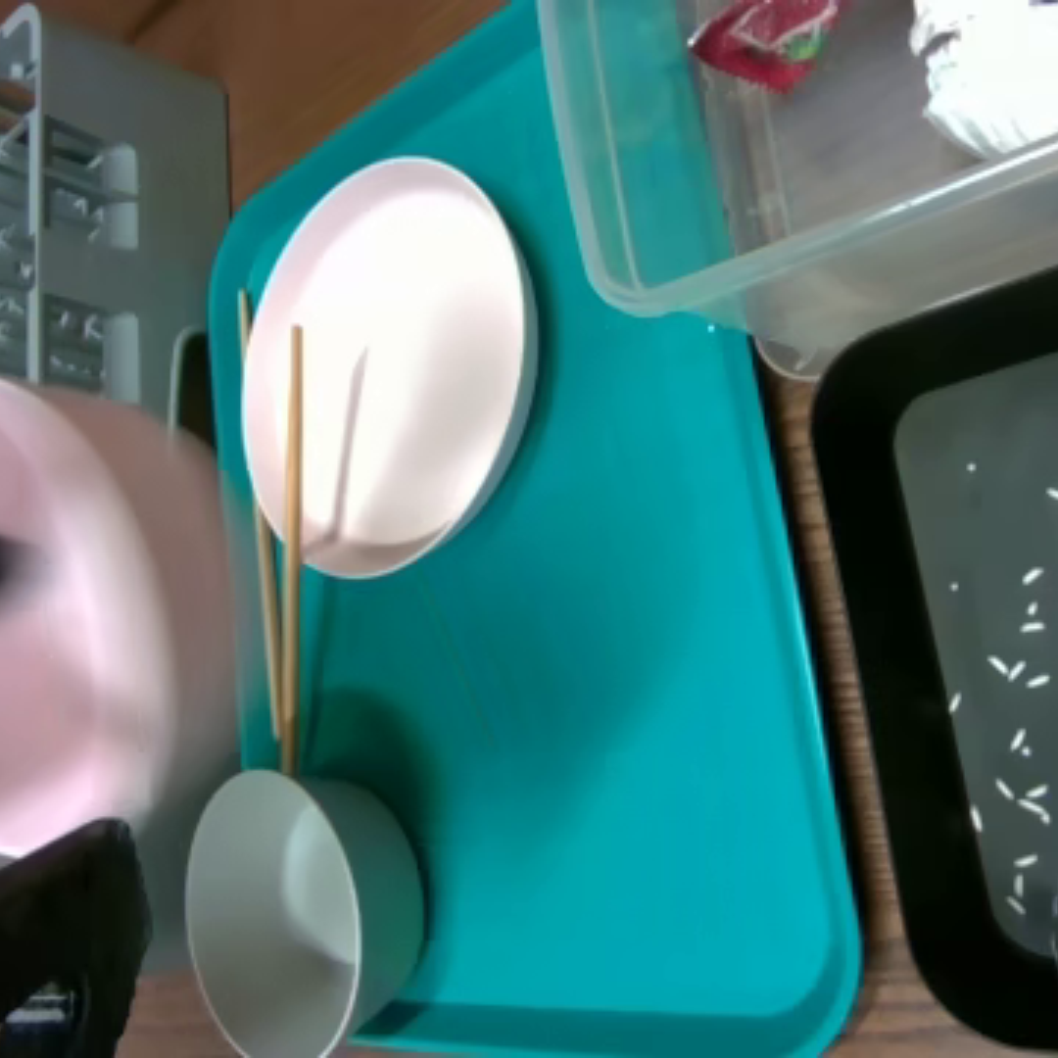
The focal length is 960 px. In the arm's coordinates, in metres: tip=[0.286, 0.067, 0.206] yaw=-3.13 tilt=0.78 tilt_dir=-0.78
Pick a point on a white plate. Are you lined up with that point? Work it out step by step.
White plate: at (412, 351)
Where the gripper would land if lowered vertically: (1034, 712)
Error right in the picture ≈ -0.254 m
Error up in the picture ≈ 0.145 m
Picture right, in the arm's axes = (cos(yaw), sin(yaw)) = (cos(-3.13), sin(-3.13)) = (-1.000, -0.012)
Picture up, in the arm's axes = (-sin(yaw), cos(yaw)) = (0.012, -1.000)
Move = error right × picture right + error up × picture up = -0.254 × (-1.000, -0.012) + 0.145 × (0.012, -1.000) = (0.256, -0.142) m
Goal = tip + move = (0.286, 0.067) + (0.256, -0.142) = (0.542, -0.075) m
Length of the move = √(0.256² + (-0.142)²) = 0.293 m
Lined up (within 0.02 m)? 0.293 ≥ 0.02, so no
